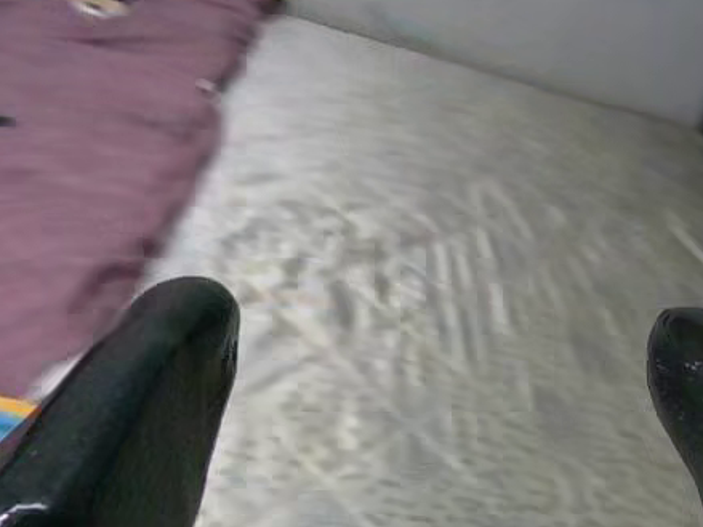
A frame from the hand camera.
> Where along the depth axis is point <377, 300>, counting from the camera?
69.1 cm
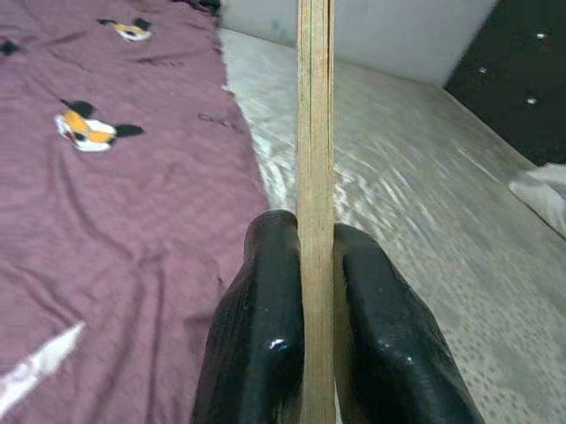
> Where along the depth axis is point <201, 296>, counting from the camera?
36.4 cm
